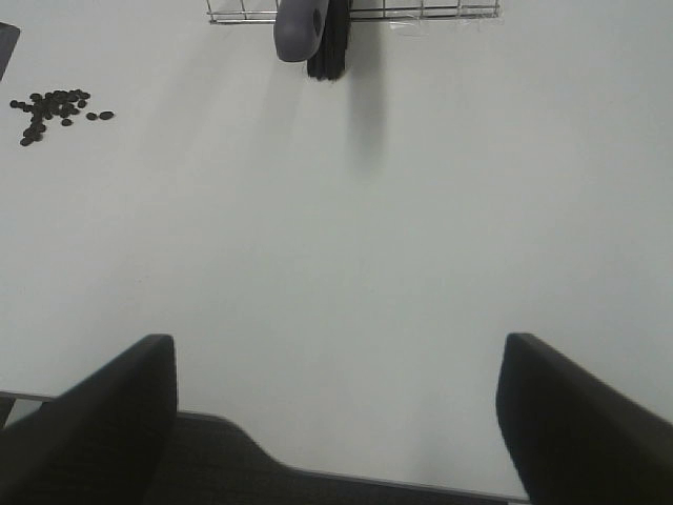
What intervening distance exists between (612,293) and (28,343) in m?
0.408

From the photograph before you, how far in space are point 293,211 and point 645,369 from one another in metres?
0.263

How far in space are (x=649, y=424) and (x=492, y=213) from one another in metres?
0.331

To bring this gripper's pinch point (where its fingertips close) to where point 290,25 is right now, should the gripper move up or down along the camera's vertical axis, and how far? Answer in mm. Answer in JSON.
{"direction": "up", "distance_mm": 163}

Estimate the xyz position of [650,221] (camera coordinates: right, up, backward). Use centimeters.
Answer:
(22.7, 0.9, -38.5)

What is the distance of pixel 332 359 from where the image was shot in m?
0.351

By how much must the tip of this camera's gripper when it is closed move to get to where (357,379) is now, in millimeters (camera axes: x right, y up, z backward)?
(13, -63, -222)

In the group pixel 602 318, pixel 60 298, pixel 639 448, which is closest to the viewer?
pixel 639 448

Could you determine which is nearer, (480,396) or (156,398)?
(156,398)

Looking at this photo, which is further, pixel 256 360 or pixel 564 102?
pixel 564 102

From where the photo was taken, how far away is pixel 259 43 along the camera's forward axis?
538mm

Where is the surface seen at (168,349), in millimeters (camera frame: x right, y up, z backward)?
(-37, -25, -115)

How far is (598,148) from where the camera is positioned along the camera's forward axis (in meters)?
0.425

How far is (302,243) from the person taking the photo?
1.320 ft

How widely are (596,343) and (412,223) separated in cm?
14.8

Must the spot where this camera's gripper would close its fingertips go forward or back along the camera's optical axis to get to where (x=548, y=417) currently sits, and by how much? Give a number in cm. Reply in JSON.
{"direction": "back", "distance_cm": 2.3}

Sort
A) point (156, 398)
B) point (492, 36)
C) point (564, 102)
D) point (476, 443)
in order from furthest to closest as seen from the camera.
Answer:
point (492, 36) > point (564, 102) > point (476, 443) > point (156, 398)

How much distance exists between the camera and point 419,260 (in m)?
0.385

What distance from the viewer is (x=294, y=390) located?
1.123 feet

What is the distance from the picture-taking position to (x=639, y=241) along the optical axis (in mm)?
377

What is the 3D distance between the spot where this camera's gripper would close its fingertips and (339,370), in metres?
0.234

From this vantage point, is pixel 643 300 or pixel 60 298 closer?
pixel 643 300

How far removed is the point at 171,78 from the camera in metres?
0.519

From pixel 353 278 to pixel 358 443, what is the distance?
11.3cm

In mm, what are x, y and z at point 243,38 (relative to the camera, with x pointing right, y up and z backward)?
(-96, 201, -544)

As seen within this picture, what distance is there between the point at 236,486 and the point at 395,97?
33.9cm

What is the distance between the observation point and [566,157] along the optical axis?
0.423m
